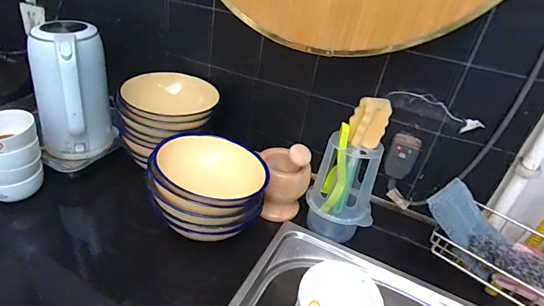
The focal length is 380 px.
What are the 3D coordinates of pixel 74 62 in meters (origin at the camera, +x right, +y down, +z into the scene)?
(-0.357, -0.163, 0.631)

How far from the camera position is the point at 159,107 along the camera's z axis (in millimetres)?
692

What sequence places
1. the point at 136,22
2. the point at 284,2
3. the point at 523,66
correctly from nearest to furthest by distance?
the point at 284,2
the point at 523,66
the point at 136,22

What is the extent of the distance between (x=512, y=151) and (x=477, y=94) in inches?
4.01

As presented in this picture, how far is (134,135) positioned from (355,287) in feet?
1.534

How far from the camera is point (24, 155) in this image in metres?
0.618

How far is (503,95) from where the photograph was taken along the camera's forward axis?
1.953 ft

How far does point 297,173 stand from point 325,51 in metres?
0.225

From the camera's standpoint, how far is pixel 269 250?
0.650 m

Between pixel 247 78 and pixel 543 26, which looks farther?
pixel 247 78

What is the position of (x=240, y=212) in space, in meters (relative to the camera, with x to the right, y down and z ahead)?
(-0.053, 0.095, 0.600)

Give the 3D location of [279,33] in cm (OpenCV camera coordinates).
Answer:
(0.8, -16.9, 53.6)

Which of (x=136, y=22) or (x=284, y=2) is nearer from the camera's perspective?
(x=284, y=2)

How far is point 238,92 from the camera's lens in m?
0.748

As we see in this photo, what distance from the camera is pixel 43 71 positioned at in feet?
2.266

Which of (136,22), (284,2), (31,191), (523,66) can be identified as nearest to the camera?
(284,2)

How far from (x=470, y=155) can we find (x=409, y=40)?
23.8cm

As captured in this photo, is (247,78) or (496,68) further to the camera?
(247,78)

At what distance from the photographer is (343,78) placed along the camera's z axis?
2.285 ft

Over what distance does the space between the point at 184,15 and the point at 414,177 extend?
54.0 centimetres

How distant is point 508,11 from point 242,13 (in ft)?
1.150

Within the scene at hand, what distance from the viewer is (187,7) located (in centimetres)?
74.5

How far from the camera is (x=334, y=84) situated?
70.1cm
